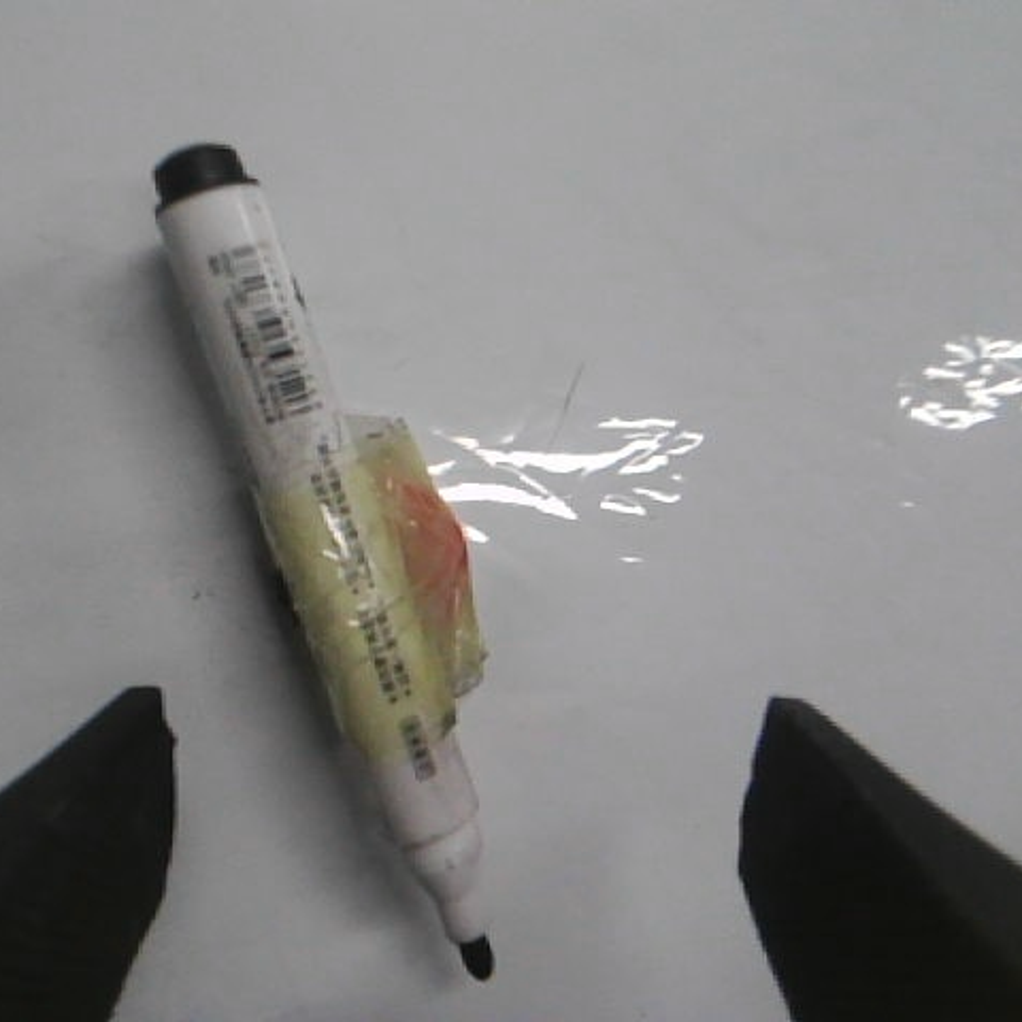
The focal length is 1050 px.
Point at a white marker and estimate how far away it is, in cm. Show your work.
Position in the image: (314, 514)
Endpoints: (215, 145), (481, 841)
Size in the image = √((481 − 215)² + (841 − 145)²) = 745 px
True size ≈ 11.3 cm
Depth = focal length × true size ÷ size in the image = 1050 × 11.3 ÷ 745 = 15.9 cm
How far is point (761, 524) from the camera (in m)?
0.193
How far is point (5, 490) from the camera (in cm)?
17.0
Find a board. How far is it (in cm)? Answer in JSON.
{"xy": [846, 235], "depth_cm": 19.5}
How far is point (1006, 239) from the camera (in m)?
0.201
